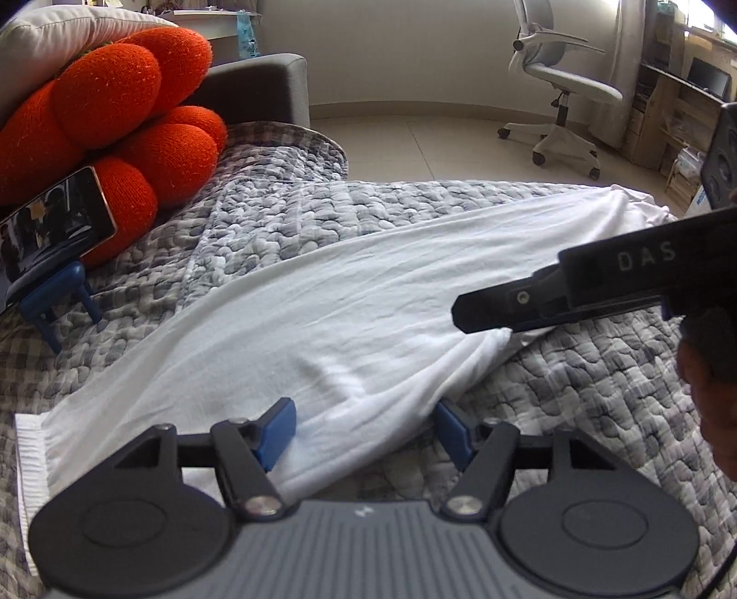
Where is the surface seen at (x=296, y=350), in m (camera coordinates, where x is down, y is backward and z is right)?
(0.015, -0.192, -0.037)

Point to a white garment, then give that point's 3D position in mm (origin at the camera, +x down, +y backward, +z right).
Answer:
[346,286], at (-25, -223, -11)

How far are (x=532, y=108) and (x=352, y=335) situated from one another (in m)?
2.31

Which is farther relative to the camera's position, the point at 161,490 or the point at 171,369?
the point at 171,369

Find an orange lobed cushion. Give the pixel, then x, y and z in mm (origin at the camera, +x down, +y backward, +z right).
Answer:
(114, 115), at (-207, -226, -246)

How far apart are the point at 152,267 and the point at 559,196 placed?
17.22 inches

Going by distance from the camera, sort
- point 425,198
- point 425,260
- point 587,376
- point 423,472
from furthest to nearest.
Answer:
point 425,198
point 425,260
point 587,376
point 423,472

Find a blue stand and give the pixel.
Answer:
(55, 291)

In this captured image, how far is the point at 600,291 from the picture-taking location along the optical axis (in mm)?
97

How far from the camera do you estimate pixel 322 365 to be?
0.607ft

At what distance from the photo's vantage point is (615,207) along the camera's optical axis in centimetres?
30.3

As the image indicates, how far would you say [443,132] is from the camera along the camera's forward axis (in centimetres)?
155.9

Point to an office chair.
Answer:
[561,88]

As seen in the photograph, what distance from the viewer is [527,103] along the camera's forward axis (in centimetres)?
166.8

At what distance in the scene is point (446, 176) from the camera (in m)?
1.21

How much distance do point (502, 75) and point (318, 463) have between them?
7.441ft

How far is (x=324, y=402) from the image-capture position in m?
0.17

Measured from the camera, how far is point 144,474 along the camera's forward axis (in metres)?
0.06

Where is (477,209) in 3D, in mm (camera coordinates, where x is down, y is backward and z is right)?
(-105, -290, 104)

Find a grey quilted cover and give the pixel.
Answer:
(599, 368)

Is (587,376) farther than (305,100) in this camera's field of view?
No

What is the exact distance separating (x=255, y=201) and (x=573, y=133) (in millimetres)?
1750
